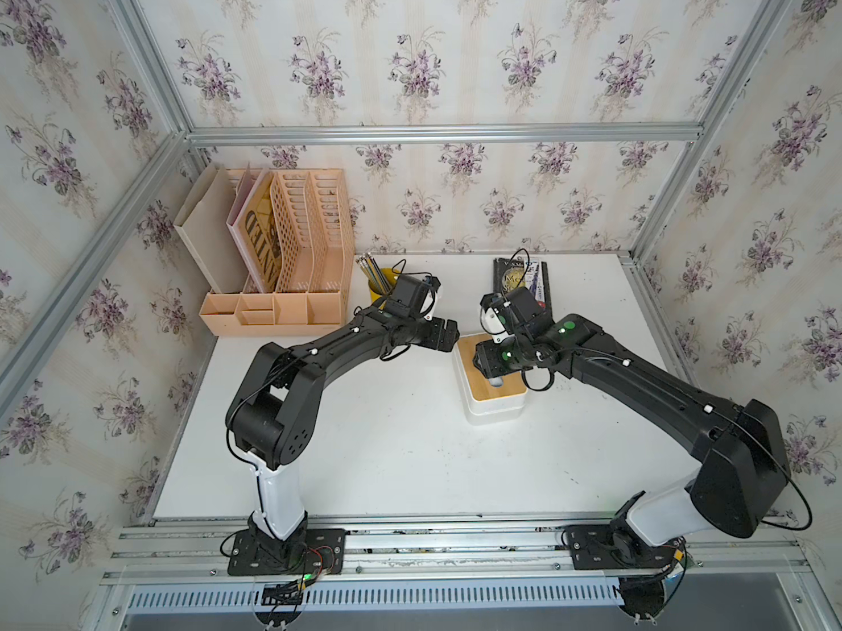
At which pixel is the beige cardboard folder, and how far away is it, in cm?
(202, 215), 88.8 cm
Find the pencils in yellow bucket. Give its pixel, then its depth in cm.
(372, 272), 98.8 cm
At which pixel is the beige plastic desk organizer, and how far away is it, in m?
(297, 225), 1.170 m
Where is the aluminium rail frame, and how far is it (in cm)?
(739, 573), 76.3 cm
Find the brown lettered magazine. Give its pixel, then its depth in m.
(258, 218), 0.954 m
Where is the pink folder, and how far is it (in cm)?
(250, 180), 103.7 cm
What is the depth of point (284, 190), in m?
1.075
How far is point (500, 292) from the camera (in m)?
1.124
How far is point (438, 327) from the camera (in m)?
0.842
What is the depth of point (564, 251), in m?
1.275
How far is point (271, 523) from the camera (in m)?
0.604
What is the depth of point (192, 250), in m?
0.902
